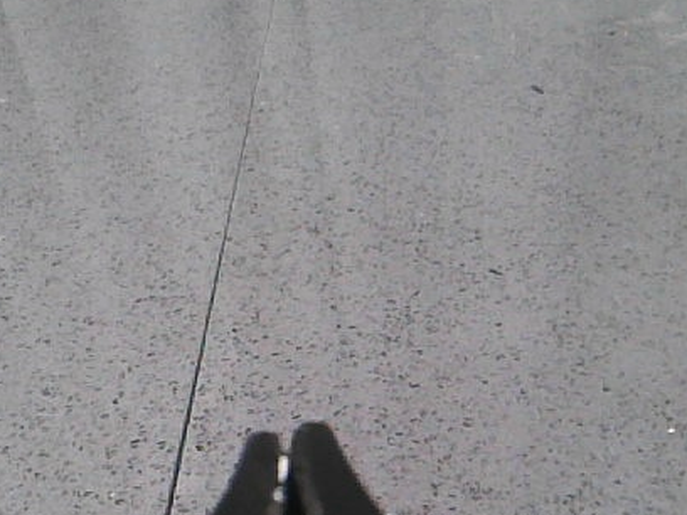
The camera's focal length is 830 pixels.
Input: Which has the lower depth value, pixel (105, 101) or pixel (590, 305)?
A: pixel (590, 305)
B: pixel (105, 101)
Output: A
Input: Which has the lower depth value, pixel (85, 416) or pixel (447, 175)?
A: pixel (85, 416)
B: pixel (447, 175)
Output: A
Input: Which has the lower depth value, pixel (522, 191) or pixel (580, 419)?
A: pixel (580, 419)
B: pixel (522, 191)
Output: A
Input: Estimate the camera's range to pixel (351, 303).
A: 60.4 cm
B: 104.5 cm
C: 20.1 cm
D: 34.8 cm
Output: D
Input: If I drew a straight line from pixel (105, 101) to pixel (580, 419), how long would it be?
A: 114.1 cm
B: 61.4 cm
C: 33.1 cm
D: 17.8 cm
Output: C
Input: Kindly provide the distance between pixel (447, 175) and pixel (85, 416).
A: 13.6 cm
B: 21.8 cm
Output: B
Input: Distance from pixel (590, 305) to pixel (522, 191)?
A: 13.1 cm
B: 5.5 cm
C: 8.5 cm
Output: C
